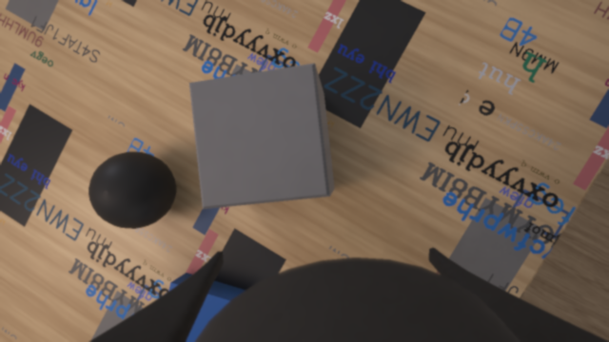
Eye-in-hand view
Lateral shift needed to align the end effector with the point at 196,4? Left by 7.5 cm.
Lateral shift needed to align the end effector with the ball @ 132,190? Left by 9.4 cm.
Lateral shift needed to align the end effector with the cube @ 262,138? Left by 2.7 cm.
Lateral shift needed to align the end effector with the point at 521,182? Right by 10.8 cm.
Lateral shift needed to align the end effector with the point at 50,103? Left by 17.5 cm.
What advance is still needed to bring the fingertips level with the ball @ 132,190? 2.5 cm.
